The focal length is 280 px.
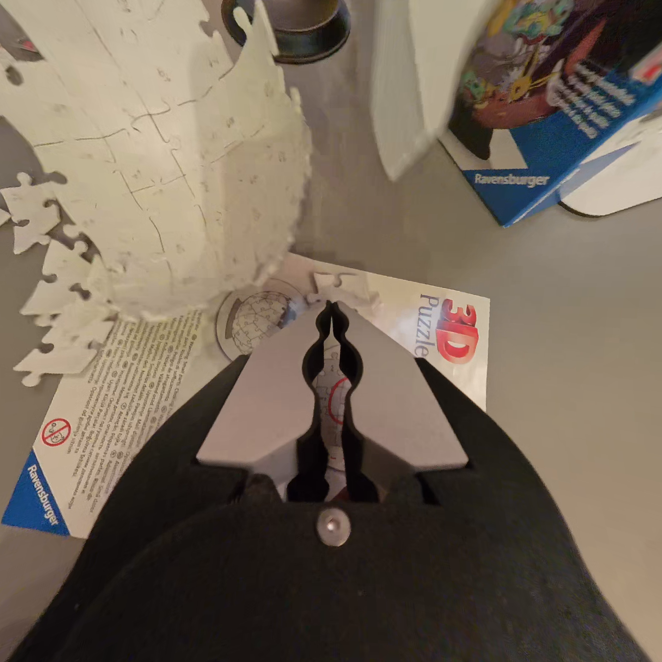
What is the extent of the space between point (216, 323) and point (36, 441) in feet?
0.299

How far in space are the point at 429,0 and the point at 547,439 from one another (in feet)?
0.594

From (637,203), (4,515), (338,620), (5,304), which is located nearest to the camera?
(338,620)

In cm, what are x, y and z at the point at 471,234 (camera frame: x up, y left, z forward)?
(6.0, -8.7, 17.7)

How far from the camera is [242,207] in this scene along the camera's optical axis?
0.122m

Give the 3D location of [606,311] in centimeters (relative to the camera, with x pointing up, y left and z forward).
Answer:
(1.2, -16.8, 17.3)

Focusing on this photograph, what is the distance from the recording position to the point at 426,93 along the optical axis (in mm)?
63

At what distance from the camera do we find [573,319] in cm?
16.9

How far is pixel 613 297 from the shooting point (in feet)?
0.578

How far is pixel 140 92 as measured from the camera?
10.4 cm

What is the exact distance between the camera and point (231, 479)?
0.060m

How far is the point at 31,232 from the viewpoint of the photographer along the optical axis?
5.83 inches

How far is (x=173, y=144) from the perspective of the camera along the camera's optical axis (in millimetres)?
114

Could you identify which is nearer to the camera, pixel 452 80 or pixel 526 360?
pixel 452 80

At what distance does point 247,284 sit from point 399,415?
0.108 m

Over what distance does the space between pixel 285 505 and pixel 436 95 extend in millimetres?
92

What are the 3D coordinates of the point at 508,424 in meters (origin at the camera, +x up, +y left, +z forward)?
(-0.050, -0.093, 0.150)

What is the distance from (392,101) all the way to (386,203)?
115 millimetres

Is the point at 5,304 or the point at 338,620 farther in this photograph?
the point at 5,304

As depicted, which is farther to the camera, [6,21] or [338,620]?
[6,21]

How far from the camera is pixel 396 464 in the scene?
0.213 ft

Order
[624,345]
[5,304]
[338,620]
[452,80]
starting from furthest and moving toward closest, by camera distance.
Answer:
[624,345] → [5,304] → [452,80] → [338,620]

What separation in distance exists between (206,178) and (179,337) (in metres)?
0.076
